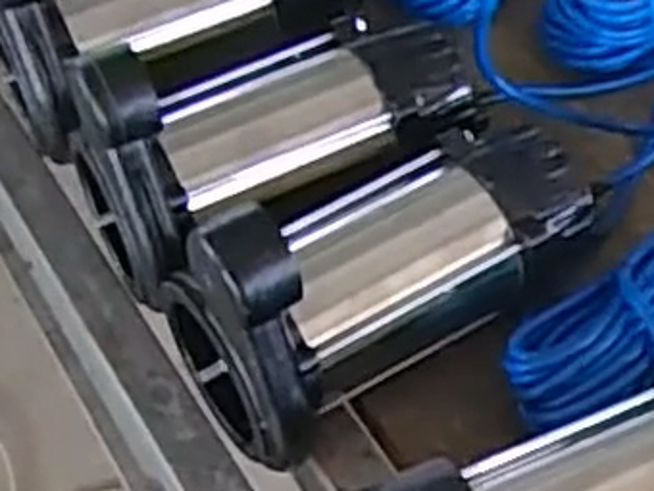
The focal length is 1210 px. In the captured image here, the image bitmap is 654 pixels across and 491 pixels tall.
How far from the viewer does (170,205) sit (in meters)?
0.675

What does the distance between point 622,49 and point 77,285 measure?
39.3cm

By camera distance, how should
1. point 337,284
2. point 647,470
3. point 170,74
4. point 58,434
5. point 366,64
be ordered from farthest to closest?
1. point 58,434
2. point 170,74
3. point 366,64
4. point 337,284
5. point 647,470

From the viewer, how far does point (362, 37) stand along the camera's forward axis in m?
0.749

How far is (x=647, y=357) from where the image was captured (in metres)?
0.658

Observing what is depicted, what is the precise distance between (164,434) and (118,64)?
0.681ft

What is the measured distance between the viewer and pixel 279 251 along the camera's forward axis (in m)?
0.565

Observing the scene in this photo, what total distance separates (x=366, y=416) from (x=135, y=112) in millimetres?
216

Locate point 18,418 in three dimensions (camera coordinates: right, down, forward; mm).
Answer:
(-425, 238, 1638)

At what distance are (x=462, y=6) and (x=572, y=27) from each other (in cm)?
8.7

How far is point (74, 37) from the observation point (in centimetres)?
79.1

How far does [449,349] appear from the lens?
70.9 cm

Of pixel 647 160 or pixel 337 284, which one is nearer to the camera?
pixel 337 284

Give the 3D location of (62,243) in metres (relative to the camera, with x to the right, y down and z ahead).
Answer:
(-0.170, -0.001, 0.772)

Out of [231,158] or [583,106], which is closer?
[231,158]

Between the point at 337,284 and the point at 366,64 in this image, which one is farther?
the point at 366,64

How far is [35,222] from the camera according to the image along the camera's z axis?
799 millimetres

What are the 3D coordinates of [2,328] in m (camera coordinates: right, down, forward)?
(-0.470, 0.120, 1.731)

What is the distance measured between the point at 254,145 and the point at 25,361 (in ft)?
3.552

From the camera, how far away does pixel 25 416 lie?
1.636 metres

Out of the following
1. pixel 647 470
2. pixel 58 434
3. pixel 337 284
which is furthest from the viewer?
pixel 58 434

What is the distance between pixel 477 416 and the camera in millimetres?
685

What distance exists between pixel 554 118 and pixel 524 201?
0.530 ft
